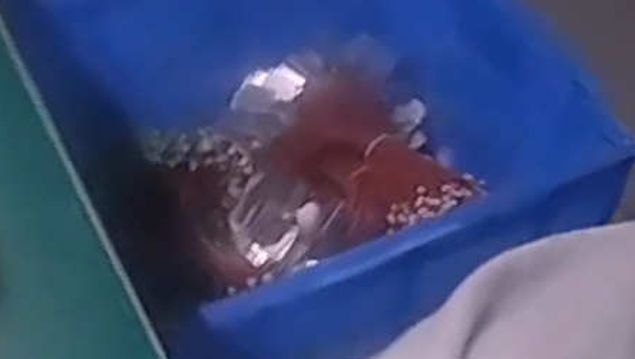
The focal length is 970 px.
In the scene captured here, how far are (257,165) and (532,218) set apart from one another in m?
0.365

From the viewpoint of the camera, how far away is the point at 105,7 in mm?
911

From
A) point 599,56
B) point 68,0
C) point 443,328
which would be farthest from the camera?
point 599,56

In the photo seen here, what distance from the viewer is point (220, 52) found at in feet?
3.259

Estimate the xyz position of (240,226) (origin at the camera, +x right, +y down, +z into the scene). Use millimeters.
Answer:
(-79, 47, 1000)

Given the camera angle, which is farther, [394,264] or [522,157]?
[522,157]

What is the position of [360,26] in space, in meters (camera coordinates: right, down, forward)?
(0.045, -0.161, 1.013)

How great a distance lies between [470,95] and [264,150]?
217mm

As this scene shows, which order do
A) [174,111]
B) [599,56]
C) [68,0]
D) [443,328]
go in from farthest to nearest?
[599,56]
[174,111]
[68,0]
[443,328]

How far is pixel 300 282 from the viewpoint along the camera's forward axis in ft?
2.159

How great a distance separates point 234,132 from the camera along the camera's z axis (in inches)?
39.24

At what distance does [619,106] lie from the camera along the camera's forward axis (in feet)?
7.148

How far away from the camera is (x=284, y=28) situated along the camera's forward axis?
1011mm

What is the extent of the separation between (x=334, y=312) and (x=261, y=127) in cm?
34.4

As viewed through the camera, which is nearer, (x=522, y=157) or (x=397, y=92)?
(x=522, y=157)

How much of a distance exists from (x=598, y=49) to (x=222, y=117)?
142.3 cm

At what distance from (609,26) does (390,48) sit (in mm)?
1296

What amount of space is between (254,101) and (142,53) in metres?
0.120

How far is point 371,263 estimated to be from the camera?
0.669m

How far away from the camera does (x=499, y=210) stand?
2.262 feet

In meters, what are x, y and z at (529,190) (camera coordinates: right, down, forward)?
(0.154, 0.008, 0.696)

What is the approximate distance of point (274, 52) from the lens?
40.15 inches

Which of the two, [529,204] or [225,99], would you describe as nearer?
[529,204]
